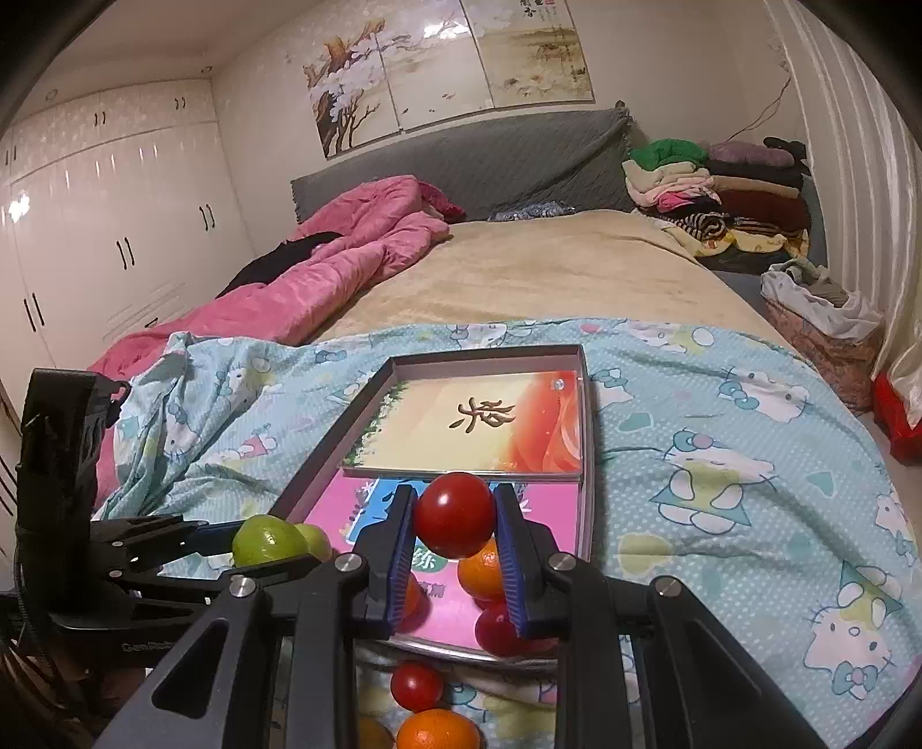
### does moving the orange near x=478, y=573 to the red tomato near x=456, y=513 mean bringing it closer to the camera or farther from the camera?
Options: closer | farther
closer

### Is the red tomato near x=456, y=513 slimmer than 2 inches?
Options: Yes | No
Yes

